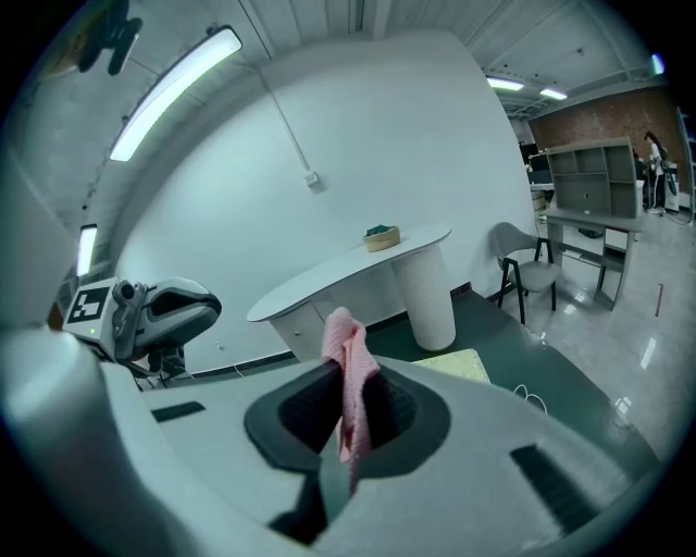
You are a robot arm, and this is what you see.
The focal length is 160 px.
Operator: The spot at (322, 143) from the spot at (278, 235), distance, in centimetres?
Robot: I get 74.9 centimetres.
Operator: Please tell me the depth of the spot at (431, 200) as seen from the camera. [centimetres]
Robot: The camera is 109.2 centimetres from the spot at (431, 200).
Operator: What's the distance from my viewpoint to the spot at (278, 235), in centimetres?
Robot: Approximately 117.2 centimetres.
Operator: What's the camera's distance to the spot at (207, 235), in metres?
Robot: The camera is 1.151 metres from the spot at (207, 235).
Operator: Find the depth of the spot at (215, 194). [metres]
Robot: Approximately 1.044 metres.
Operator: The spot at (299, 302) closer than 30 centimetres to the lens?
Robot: no
